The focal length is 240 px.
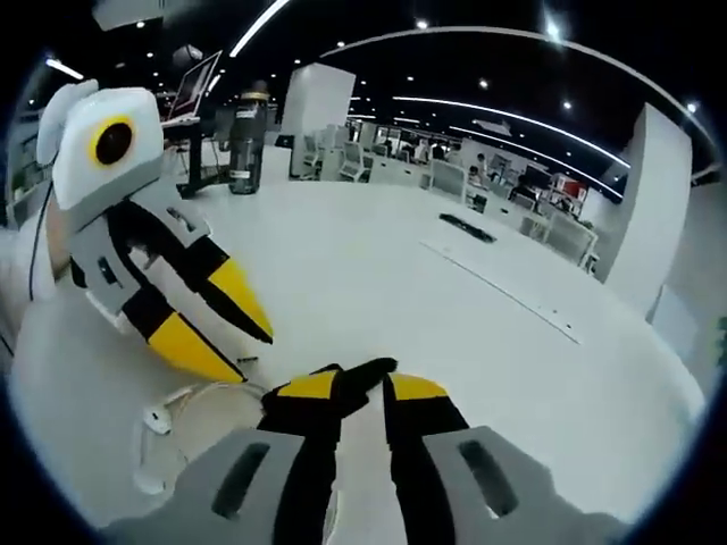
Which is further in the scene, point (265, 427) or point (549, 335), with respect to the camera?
point (549, 335)

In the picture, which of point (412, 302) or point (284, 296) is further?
point (412, 302)

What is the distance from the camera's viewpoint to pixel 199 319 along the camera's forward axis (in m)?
0.150

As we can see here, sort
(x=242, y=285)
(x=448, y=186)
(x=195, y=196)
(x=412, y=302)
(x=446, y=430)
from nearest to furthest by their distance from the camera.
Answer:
(x=446, y=430), (x=242, y=285), (x=412, y=302), (x=195, y=196), (x=448, y=186)

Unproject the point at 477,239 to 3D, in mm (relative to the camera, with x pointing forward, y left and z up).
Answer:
(503, -264, 73)

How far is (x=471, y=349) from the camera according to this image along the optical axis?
0.187 metres

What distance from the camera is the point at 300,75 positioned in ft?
11.110

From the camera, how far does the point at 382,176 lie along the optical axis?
9.120 ft

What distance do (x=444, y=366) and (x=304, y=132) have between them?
457.3 cm

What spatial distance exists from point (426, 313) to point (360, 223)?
234 millimetres

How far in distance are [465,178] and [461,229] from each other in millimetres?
1792

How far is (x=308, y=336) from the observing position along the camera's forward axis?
167 mm

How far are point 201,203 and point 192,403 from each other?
0.389 m

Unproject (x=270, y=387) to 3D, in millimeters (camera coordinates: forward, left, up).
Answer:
(123, 54, -69)

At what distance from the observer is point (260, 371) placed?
0.130 m

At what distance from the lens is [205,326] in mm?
147

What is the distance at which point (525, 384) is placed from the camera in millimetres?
155

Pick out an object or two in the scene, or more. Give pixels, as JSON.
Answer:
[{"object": "strap", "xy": [341, 384]}]
